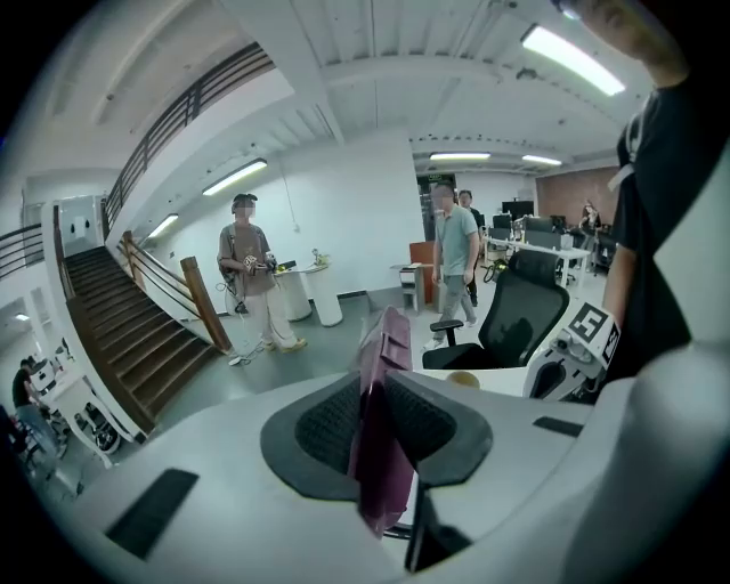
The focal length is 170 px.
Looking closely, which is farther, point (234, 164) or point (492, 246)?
point (492, 246)

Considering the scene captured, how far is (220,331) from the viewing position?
5.802 feet

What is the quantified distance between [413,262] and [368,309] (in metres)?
0.963

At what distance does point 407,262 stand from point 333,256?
3.871 ft

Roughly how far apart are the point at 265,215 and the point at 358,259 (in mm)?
1718

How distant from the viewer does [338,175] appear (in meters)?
2.216

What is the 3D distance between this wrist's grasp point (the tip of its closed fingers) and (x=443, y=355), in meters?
1.136

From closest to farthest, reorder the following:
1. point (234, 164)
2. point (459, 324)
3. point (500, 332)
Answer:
point (500, 332) < point (459, 324) < point (234, 164)

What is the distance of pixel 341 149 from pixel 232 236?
6.438 ft

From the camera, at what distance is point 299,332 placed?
6.871 ft

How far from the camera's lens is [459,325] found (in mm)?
1086

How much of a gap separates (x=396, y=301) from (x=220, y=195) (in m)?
3.616

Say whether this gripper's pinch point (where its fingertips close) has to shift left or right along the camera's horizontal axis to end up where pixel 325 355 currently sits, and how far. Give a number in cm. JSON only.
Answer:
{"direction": "left", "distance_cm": 43.9}

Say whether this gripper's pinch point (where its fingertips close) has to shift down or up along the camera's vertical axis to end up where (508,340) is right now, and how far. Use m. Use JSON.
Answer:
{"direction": "down", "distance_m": 0.244}

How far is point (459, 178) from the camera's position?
3.921 meters

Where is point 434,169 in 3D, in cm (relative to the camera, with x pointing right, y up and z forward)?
(155.1, 288.2, 346.3)

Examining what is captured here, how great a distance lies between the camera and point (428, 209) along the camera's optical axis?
450.0 cm

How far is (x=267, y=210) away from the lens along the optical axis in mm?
2396

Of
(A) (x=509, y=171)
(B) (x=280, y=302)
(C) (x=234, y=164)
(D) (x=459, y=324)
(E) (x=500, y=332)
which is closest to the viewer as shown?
(E) (x=500, y=332)

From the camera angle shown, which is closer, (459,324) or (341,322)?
(459,324)

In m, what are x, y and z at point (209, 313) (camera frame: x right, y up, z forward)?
(-1.963, -0.286, 1.656)

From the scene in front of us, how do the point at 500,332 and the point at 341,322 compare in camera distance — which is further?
the point at 341,322

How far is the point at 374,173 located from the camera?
7.242 ft

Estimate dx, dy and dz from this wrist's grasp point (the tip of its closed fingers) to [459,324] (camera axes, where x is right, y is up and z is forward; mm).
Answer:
(610, -184, 978)

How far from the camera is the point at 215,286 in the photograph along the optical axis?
2.877 metres

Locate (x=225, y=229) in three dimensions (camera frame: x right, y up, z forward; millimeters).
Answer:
(-1261, 529, 1205)

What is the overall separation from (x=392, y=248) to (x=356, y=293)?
963mm
